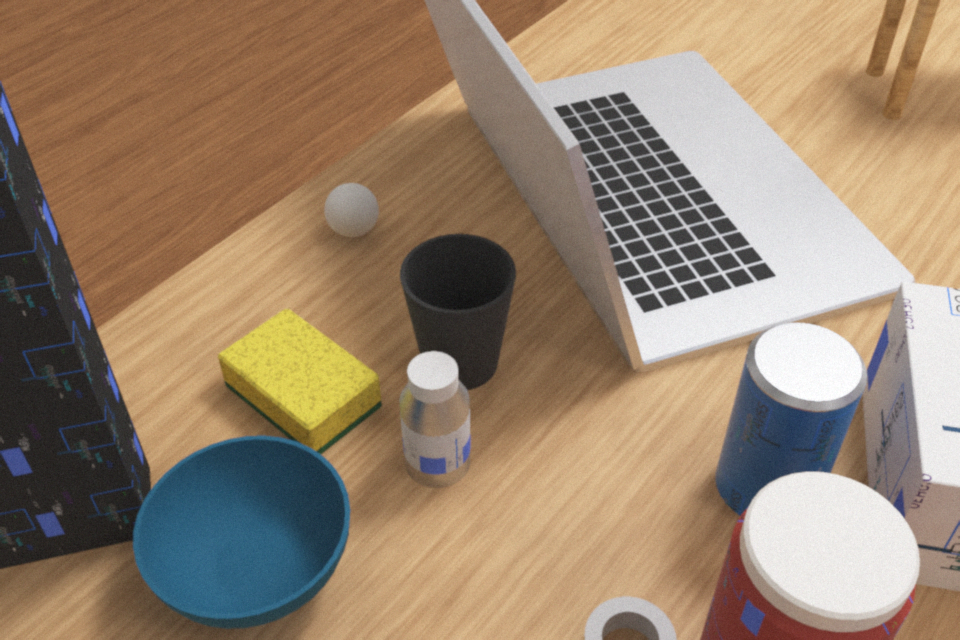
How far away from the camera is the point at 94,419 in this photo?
56.5 centimetres

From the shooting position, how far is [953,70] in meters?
1.010

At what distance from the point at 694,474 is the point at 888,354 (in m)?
0.145

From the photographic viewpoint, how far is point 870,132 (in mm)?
941

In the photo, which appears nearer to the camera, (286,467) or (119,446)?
(119,446)

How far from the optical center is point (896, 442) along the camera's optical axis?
2.038 ft

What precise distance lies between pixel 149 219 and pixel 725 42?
159.2 cm

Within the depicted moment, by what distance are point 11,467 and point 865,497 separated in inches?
17.55

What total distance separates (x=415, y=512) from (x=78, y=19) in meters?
2.661

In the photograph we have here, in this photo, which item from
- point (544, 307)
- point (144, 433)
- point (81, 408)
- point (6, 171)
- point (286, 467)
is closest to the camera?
point (6, 171)

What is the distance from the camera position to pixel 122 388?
734 mm

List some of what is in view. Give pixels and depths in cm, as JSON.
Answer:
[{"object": "can", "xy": [788, 409], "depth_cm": 57.1}, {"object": "ball", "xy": [351, 210], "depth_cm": 81.4}]

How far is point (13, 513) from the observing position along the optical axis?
60.1 cm

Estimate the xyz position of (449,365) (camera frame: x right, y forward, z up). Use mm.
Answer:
(-18, 627, -27)

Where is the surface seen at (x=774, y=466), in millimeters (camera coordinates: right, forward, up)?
(170, 606, -85)

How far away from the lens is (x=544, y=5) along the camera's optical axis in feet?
9.660

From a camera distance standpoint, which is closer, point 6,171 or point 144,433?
point 6,171

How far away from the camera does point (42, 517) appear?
610 millimetres
